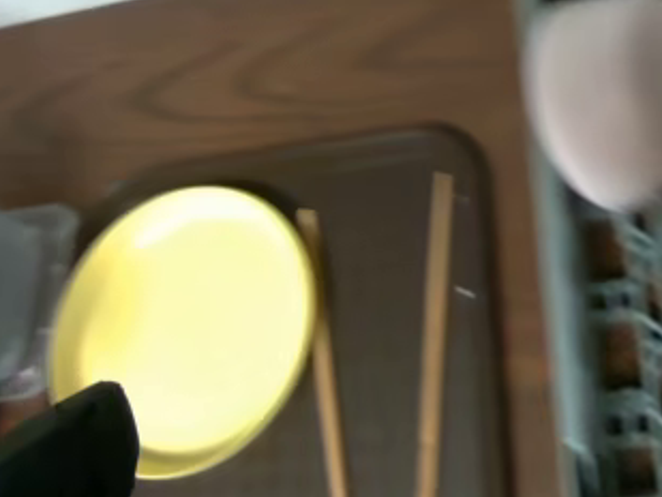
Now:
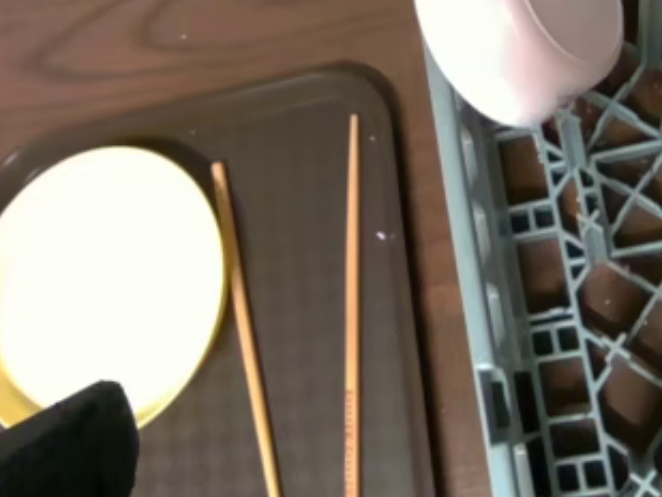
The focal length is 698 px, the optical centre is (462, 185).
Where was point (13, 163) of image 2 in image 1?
[114, 193]
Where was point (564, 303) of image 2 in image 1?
[636, 385]
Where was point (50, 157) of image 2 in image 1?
[148, 190]
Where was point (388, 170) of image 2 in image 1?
[474, 237]
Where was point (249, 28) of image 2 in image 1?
[349, 87]
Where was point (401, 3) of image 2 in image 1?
[501, 76]
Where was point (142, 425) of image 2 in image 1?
[216, 459]
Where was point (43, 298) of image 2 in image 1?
[126, 325]
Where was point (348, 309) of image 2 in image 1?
[424, 369]
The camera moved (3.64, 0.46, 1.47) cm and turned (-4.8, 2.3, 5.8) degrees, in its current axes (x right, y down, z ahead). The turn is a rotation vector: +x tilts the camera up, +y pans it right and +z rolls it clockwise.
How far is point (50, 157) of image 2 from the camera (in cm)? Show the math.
In image 1: (148, 190)
Lens distortion: small
Corrected for the turn = (148, 190) rotated by (4.8, -2.3, -5.8) degrees = (113, 165)
Parallax in x = 113 − 50 = 63 px
Pixels from centre = 113 − 462 = -349 px
Depth = (focal length × move right − pixels from centre × move ahead) / parallax = (698 × 3.64 − (-349) × 1.47) / 63 = (2540.72 − (-513.03)) / 63 = 3053.75 / 63 = 48.5 cm
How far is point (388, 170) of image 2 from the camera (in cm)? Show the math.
In image 1: (474, 237)
Lens distortion: small
Corrected for the turn = (474, 237) rotated by (4.8, -2.3, -5.8) degrees = (448, 178)
Parallax in x = 448 − 388 = 60 px
Pixels from centre = 448 − 462 = -14 px
Depth = (focal length × move right − pixels from centre × move ahead) / parallax = (698 × 3.64 − (-14) × 1.47) / 60 = (2540.72 − (-20.58)) / 60 = 2561.3 / 60 = 42.7 cm
